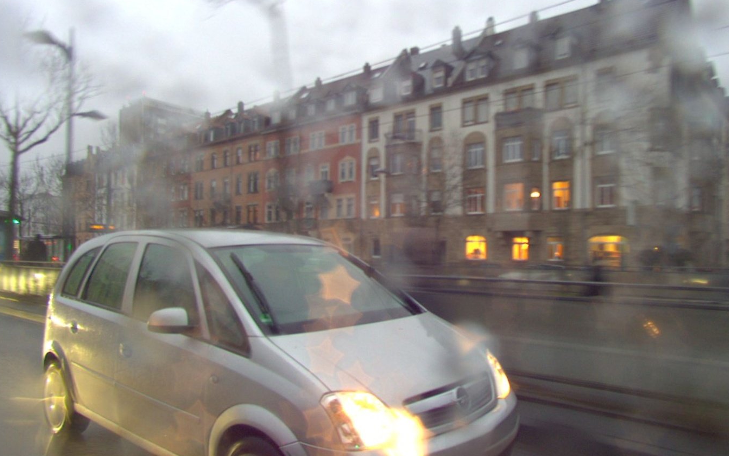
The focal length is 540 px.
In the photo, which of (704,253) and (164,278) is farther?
(704,253)

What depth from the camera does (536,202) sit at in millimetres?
38472

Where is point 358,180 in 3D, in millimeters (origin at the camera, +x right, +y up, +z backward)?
(-516, 4311, -50735)

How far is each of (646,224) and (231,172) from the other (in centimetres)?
4636

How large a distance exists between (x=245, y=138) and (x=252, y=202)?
23.9ft

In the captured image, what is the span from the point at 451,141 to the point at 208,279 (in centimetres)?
4089

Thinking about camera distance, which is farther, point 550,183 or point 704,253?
point 704,253

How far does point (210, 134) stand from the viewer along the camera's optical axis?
226ft

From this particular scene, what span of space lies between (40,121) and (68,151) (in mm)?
5262

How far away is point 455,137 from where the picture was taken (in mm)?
43793

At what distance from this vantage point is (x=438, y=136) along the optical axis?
44.9 metres

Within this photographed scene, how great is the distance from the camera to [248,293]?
4710 millimetres

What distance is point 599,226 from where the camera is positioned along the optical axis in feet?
117

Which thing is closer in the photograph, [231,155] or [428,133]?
[428,133]

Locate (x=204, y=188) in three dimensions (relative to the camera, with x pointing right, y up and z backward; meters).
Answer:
(-20.30, 4.91, -68.85)

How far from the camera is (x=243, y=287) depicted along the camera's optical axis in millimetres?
4715

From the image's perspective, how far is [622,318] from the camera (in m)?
12.9

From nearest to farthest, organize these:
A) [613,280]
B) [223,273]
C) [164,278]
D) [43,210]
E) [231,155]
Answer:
[164,278], [223,273], [613,280], [43,210], [231,155]

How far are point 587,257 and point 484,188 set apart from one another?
929cm

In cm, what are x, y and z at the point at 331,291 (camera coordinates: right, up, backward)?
(-26, -49, -429)

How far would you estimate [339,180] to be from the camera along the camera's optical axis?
52477 millimetres

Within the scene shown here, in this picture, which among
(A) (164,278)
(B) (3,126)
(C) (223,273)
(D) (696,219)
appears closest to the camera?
(A) (164,278)

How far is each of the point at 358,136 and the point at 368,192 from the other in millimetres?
5350
